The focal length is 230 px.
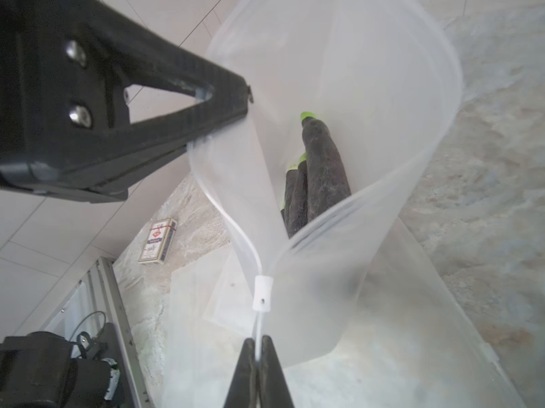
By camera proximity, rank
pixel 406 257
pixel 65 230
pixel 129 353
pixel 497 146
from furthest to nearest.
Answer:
pixel 65 230 > pixel 129 353 > pixel 497 146 > pixel 406 257

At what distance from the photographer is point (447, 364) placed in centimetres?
19.5

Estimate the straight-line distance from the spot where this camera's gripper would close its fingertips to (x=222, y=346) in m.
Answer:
0.236

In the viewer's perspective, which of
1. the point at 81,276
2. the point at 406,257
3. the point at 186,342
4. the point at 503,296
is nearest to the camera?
the point at 503,296

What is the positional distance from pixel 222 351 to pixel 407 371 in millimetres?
203

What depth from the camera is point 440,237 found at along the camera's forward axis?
0.247 metres

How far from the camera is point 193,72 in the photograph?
0.332 ft

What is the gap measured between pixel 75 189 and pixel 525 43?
49.0cm

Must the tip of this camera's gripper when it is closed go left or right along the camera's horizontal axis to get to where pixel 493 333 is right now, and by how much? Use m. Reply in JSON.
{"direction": "right", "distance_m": 0.184}

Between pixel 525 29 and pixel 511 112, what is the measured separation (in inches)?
5.21

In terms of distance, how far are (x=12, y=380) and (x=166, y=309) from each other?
7.13 inches

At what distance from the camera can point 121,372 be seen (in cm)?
32.5

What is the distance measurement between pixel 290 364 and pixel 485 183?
0.266 m

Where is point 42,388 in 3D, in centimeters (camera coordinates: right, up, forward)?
(-26.9, -20.1, 23.7)

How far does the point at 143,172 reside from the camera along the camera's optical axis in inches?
4.27

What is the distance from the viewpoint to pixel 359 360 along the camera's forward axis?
220 mm

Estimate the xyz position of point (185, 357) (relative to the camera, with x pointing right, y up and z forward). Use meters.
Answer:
(-0.122, -0.200, 0.302)

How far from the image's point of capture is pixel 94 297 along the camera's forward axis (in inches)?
18.05

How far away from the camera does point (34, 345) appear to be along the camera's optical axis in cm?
25.0

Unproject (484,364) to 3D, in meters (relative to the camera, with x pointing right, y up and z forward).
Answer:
(0.165, -0.118, 0.187)

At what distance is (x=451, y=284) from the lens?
0.730ft

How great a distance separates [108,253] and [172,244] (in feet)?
0.848

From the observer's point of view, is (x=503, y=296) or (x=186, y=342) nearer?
(x=503, y=296)

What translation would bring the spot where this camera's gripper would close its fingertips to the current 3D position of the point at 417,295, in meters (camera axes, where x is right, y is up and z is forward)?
(0.146, -0.028, 0.136)

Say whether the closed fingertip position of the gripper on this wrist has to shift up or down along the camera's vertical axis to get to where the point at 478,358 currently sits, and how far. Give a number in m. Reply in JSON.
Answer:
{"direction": "down", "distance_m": 0.060}

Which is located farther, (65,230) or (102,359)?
(65,230)

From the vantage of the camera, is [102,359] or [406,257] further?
[102,359]
